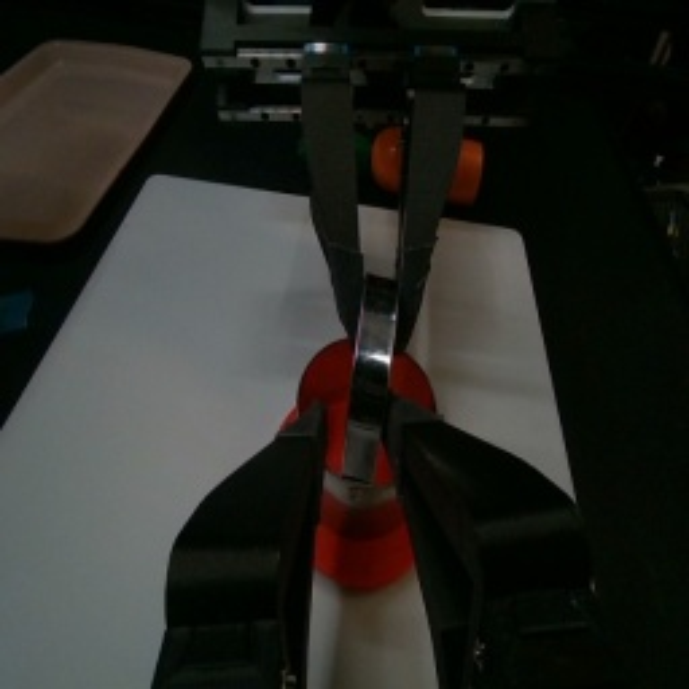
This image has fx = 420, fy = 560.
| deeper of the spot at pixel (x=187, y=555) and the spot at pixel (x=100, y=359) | the spot at pixel (x=100, y=359) |
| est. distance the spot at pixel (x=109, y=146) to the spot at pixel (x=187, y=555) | 32.2 cm |
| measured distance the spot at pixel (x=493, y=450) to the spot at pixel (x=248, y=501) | 5.5 cm |
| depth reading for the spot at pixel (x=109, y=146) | 31.6 cm |
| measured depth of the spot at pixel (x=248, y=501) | 8.4 cm |
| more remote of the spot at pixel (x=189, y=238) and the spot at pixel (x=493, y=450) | the spot at pixel (x=189, y=238) |
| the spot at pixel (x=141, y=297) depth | 24.3 cm |
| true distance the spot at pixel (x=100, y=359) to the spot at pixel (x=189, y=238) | 8.4 cm |
